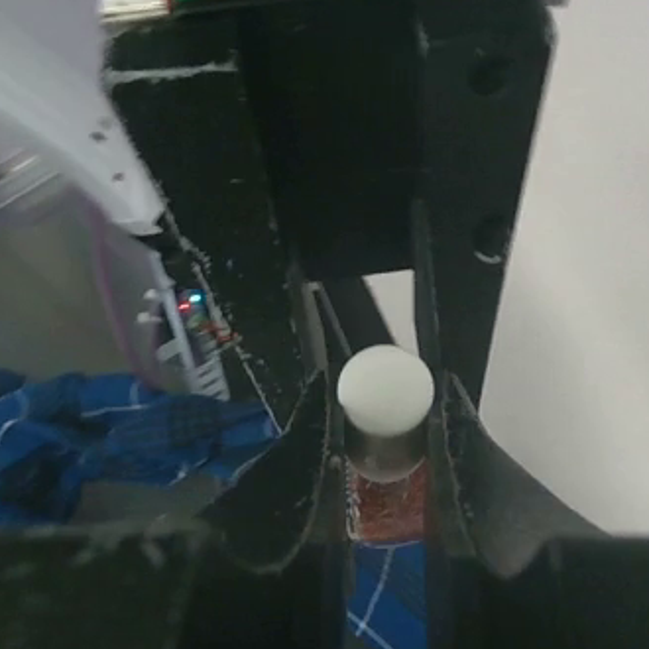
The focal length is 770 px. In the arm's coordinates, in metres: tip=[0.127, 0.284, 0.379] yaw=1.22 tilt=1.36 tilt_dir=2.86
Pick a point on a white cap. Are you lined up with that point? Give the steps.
White cap: at (386, 388)
Spot straight below the gripper: (583, 587)
Gap right in the image ~ 0.007 m (measured in the arm's xy plane; from this camera angle, the point appears left of the landing spot)
Gap up in the image ~ -0.008 m (measured in the arm's xy plane; from this camera angle, the point appears above the landing spot)
Image right, in the arm's axes = (cos(yaw), sin(yaw)) = (cos(1.22), sin(1.22)) = (0.344, 0.939)
Image up, in the arm's axes = (-sin(yaw), cos(yaw)) = (-0.939, 0.344)
Move = gap right * image right + gap up * image up = 0.007 * (0.344, 0.939) + (-0.008) * (-0.939, 0.344) = (0.010, 0.004) m
New position = tip + move = (0.127, 0.284) + (0.010, 0.004) = (0.137, 0.288) m
Distance to move = sqrt(0.010**2 + 0.004**2) = 0.011 m
Lined up (within 0.02 m)? 0.011 < 0.02, so yes
